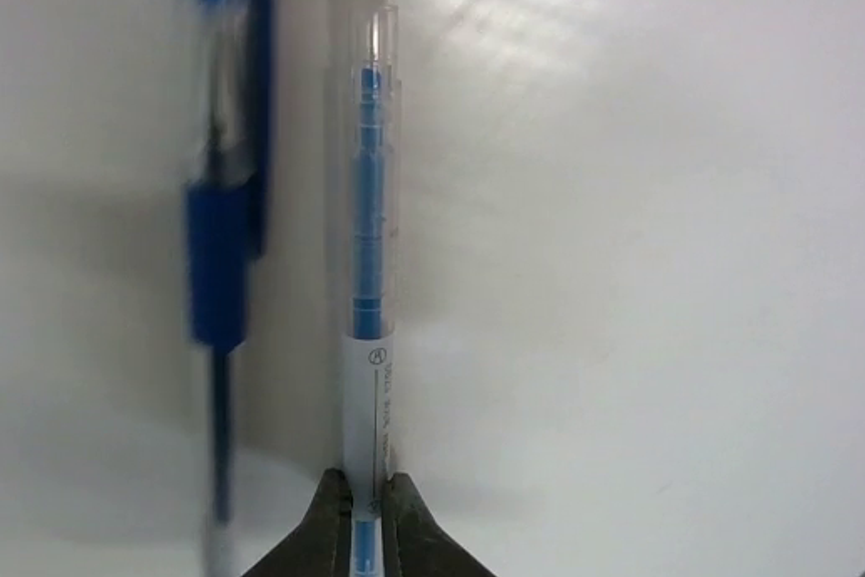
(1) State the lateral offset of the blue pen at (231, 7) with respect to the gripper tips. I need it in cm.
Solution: left 1.9 cm
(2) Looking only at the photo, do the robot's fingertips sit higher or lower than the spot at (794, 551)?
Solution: higher
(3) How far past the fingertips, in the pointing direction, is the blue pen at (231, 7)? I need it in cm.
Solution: approx. 2.2 cm
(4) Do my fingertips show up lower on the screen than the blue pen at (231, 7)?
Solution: yes
